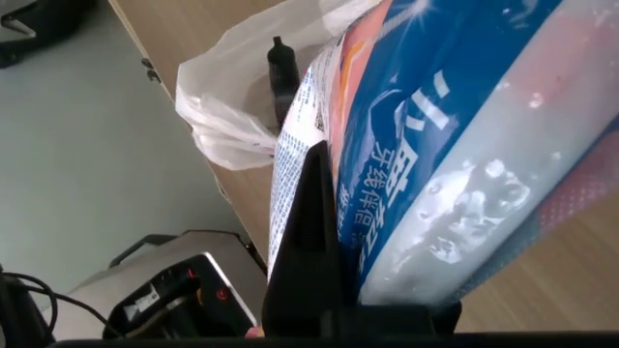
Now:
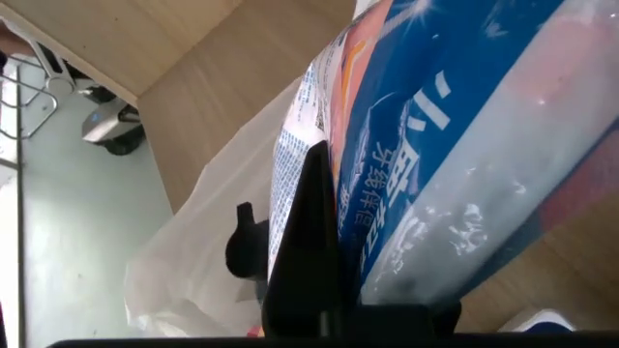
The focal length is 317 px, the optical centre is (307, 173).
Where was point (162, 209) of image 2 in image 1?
[53, 132]
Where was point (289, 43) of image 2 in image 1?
out of view
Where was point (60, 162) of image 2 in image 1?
out of view
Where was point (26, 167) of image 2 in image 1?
out of view
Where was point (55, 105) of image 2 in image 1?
out of view
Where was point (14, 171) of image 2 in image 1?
out of view
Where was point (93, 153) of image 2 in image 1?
out of view
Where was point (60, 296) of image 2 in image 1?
out of view
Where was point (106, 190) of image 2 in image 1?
out of view
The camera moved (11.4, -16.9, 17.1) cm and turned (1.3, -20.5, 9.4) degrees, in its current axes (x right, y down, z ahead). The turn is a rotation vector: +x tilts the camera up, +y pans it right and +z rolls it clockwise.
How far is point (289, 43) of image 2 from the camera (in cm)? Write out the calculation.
Match in image 1: out of view, so can't triangulate
Depth ~ 44.5 cm
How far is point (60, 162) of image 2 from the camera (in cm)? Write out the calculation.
Match in image 1: out of view, so can't triangulate
Depth ~ 194.3 cm
